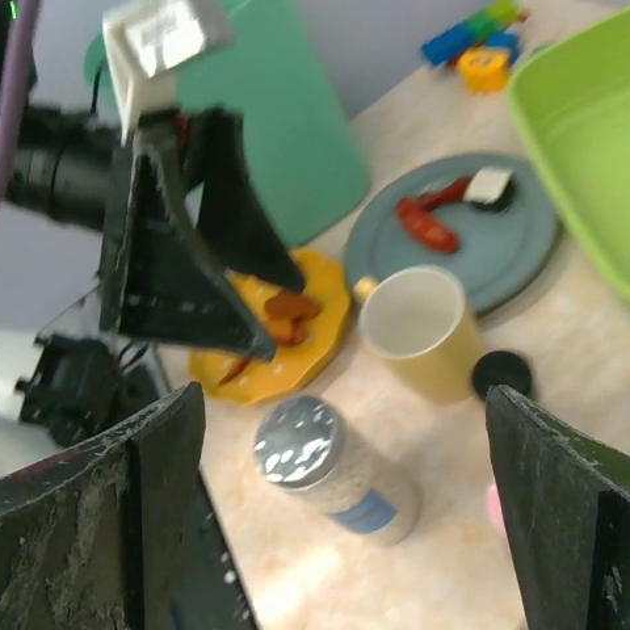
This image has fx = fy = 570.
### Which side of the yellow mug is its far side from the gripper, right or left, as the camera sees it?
Right

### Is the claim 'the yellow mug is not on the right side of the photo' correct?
No

